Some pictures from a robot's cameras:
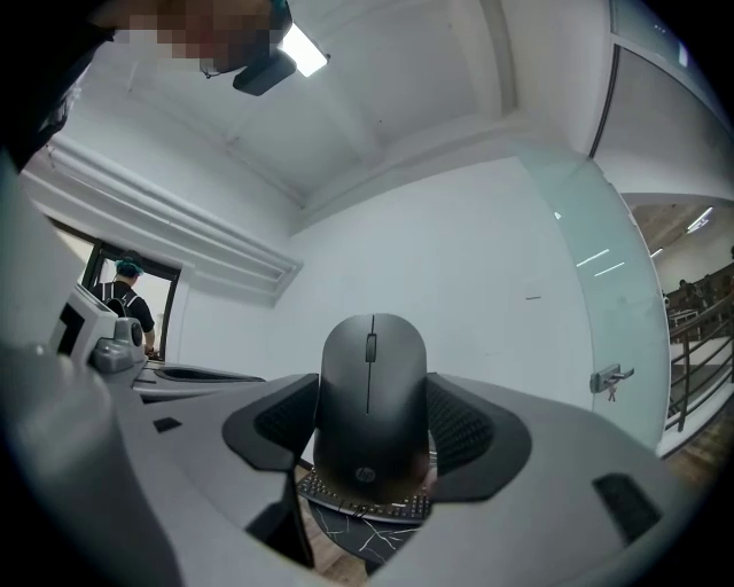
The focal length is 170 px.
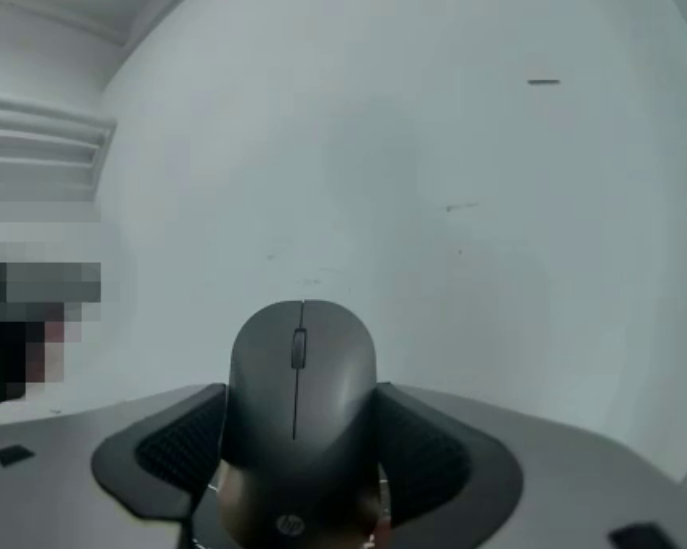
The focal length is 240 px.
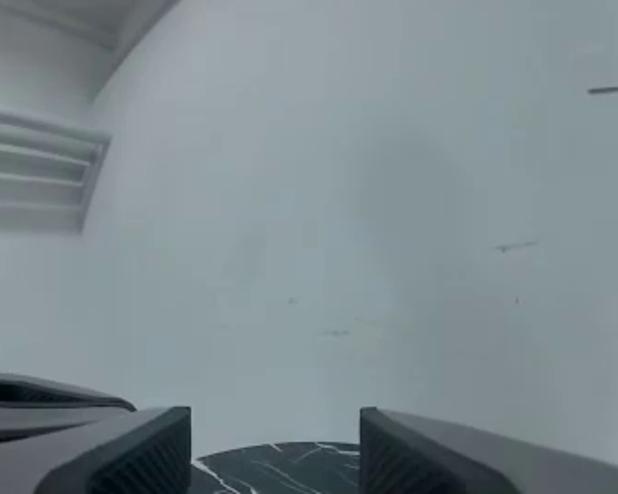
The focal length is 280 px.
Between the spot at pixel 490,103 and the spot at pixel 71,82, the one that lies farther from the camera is the spot at pixel 71,82.
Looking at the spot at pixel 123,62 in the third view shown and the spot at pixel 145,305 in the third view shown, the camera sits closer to the spot at pixel 145,305 in the third view shown.
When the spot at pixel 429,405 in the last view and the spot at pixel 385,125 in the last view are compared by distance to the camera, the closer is the spot at pixel 429,405 in the last view.
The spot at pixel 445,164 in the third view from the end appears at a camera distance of 1.42 m.
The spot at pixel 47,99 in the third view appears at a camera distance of 1.23 m.
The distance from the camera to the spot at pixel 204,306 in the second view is 0.80 m.
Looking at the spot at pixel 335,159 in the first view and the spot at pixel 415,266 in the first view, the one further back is the spot at pixel 335,159 in the first view.
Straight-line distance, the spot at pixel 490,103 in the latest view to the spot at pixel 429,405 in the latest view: 0.63 m.
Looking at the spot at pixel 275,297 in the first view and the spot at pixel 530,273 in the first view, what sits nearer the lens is the spot at pixel 530,273 in the first view.
